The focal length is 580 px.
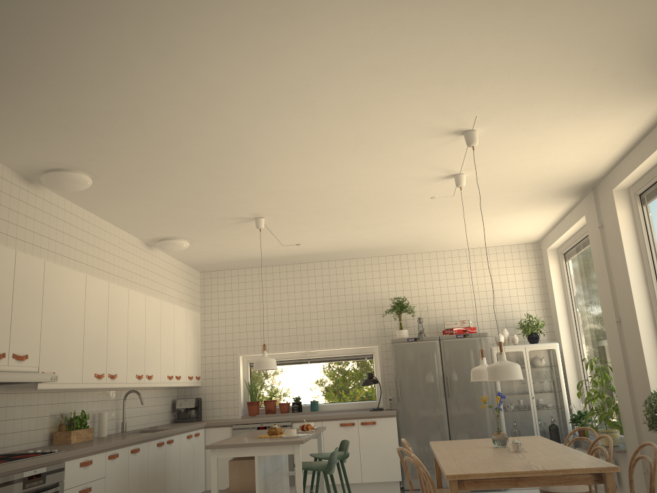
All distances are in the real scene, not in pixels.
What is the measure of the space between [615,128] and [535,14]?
5.73ft

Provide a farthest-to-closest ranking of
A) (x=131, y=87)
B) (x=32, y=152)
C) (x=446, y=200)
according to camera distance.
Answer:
(x=446, y=200) > (x=32, y=152) > (x=131, y=87)

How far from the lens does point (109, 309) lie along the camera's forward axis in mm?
5343

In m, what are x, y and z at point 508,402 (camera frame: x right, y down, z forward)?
(2.09, 1.81, 6.69)

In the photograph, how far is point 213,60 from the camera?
9.63ft

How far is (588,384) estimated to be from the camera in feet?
21.8

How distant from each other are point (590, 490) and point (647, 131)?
2.55 meters

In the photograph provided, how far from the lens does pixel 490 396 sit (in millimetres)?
6666

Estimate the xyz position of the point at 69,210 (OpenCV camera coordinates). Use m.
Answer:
(-2.16, -0.31, 4.83)

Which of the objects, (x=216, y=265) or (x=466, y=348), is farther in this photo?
(x=216, y=265)

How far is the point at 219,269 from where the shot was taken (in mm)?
7908

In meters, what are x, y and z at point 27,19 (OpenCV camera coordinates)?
(-1.32, -0.99, 2.53)

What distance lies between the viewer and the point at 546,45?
299 cm

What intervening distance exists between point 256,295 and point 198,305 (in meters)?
0.80

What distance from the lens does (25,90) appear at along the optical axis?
3.10 meters

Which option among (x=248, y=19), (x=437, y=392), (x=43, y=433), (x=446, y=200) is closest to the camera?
(x=248, y=19)

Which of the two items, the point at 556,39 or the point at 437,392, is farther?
the point at 437,392

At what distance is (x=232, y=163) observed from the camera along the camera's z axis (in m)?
4.26

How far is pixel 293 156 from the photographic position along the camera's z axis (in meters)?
4.21

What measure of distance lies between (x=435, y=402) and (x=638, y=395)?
239 cm

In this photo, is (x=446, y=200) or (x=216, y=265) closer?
(x=446, y=200)

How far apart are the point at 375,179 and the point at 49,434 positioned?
136 inches

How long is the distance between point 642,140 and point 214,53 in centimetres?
328
